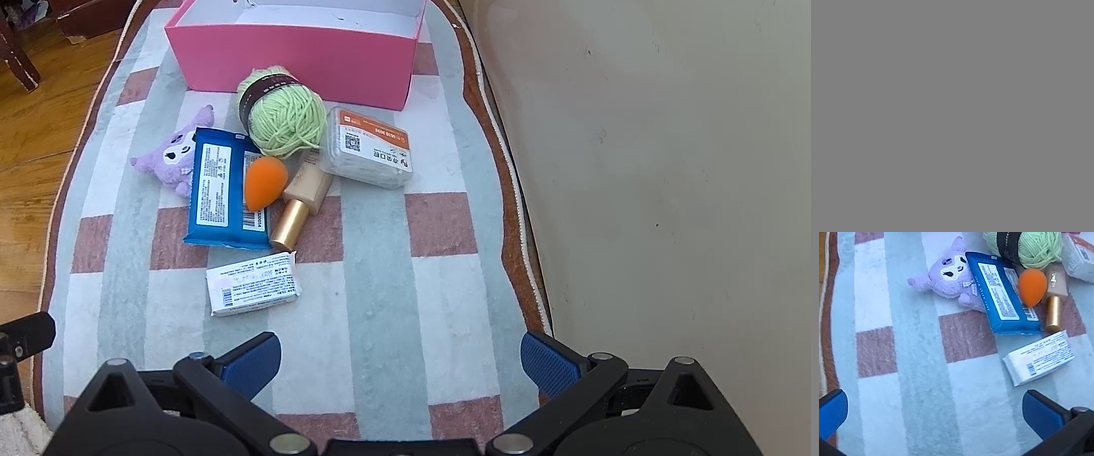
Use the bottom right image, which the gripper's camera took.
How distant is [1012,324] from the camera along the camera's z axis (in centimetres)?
31.5

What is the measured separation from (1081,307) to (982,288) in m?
0.151

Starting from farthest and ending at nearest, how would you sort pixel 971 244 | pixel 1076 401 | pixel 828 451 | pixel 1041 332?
pixel 971 244 > pixel 1041 332 > pixel 1076 401 > pixel 828 451

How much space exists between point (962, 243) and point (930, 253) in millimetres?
59

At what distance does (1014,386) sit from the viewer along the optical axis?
0.320 meters

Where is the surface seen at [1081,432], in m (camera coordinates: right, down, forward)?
(0.041, 0.028, 0.079)

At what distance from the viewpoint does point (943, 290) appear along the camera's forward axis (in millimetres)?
344

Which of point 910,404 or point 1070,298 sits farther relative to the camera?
point 1070,298

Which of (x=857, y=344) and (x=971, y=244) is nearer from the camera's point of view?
(x=857, y=344)

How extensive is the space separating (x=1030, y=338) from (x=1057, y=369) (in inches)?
2.11

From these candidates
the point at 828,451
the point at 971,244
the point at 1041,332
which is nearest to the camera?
the point at 828,451

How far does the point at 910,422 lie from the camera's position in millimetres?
312

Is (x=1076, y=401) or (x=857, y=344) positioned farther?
(x=857, y=344)

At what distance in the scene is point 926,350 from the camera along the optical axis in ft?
1.133

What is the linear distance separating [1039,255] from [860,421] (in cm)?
29.8

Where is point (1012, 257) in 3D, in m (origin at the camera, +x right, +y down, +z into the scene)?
(0.074, -0.111, 0.343)

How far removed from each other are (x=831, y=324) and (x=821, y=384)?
0.286 feet

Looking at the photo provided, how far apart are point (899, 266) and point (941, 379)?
7.19 inches

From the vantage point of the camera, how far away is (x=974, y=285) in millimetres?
341

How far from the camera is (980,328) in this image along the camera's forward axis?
355 mm

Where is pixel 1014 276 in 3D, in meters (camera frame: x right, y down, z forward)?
(0.080, -0.090, 0.363)

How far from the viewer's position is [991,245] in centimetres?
36.1

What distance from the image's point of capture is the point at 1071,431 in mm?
81
